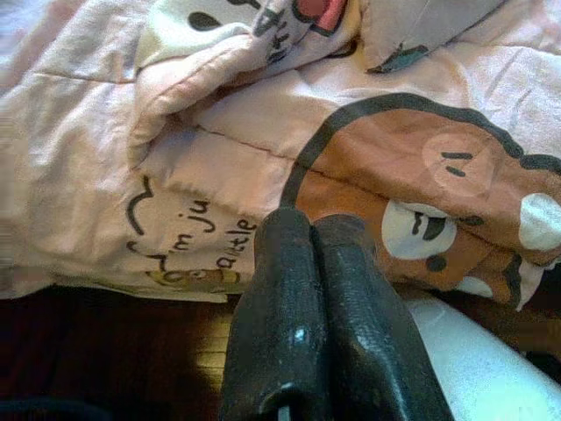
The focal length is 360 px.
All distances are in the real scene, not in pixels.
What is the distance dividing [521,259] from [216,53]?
0.24m

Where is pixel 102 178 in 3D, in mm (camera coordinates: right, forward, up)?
(-122, 245, 24)

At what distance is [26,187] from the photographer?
0.806ft

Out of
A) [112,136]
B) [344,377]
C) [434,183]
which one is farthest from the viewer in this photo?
[112,136]

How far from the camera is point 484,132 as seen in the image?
8.64 inches

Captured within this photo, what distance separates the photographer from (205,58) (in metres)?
0.19

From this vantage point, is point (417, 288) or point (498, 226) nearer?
point (498, 226)

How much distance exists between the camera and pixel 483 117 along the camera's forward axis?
22.1 cm

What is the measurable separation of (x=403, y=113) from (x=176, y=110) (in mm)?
137

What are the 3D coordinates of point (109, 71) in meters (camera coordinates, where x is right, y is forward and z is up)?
(-0.119, 0.248, 0.099)

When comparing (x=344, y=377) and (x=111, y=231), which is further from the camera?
(x=111, y=231)

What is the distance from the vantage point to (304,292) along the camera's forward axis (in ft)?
0.20

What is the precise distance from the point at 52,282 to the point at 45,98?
0.17 meters

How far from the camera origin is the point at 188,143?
22.5cm

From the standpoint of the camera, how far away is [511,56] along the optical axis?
0.756ft

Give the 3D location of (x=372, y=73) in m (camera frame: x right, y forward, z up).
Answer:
(0.061, 0.227, 0.090)

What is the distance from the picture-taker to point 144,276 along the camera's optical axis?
0.964 feet

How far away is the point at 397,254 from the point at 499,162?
8.5cm

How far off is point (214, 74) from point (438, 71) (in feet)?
0.47

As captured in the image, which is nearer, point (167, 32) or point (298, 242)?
point (298, 242)

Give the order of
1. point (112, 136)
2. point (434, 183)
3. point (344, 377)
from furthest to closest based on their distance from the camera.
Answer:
1. point (112, 136)
2. point (434, 183)
3. point (344, 377)

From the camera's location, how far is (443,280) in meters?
0.24

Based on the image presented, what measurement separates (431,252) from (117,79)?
24.4 centimetres
